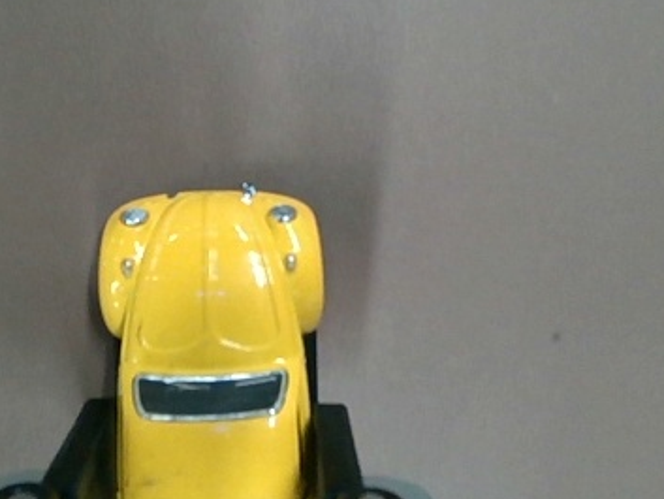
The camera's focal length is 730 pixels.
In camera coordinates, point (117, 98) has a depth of 154 millimeters.
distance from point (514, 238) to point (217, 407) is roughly 82 millimeters
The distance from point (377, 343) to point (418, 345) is 10 millimeters.
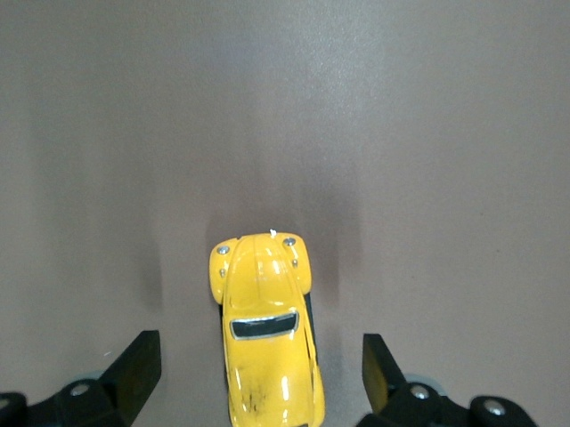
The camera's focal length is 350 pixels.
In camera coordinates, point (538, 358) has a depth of 184 millimeters.
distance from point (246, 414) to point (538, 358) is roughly 159 millimeters
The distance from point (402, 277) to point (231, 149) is 110 millimeters.
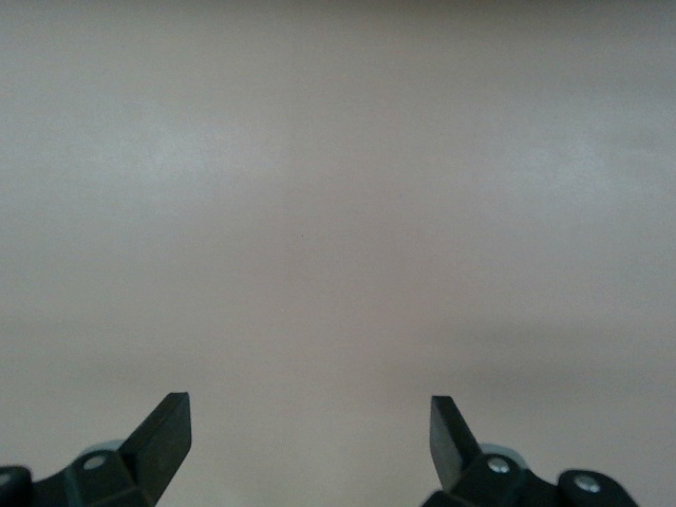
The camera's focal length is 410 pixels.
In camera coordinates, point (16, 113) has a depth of 580 millimeters.
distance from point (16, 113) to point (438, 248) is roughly 636 millimeters
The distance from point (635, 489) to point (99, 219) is 895 millimeters.
